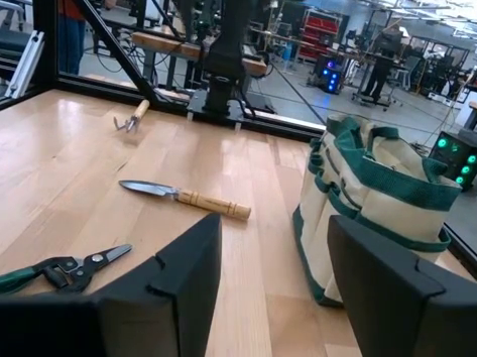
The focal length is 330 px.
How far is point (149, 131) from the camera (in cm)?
58.4
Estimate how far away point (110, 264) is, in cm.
29.0
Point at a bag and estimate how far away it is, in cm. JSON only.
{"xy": [374, 184], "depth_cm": 26.6}
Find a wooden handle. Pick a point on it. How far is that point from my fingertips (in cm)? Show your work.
Where the fingertips would meet: at (280, 232), depth: about 10.9 cm
Wooden handle: at (191, 197), depth: about 40.9 cm
Ahead = object depth - fingertip depth = 40.9 - 10.9 = 30.0 cm
Right of the fingertips: about -8.2 cm
Down from the fingertips: about 0.8 cm
Straight-line distance = sqrt(ahead^2 + right^2 + down^2) = sqrt(30.0^2 + (-8.2)^2 + 0.8^2) = 31.1 cm
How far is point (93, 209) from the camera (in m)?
0.355
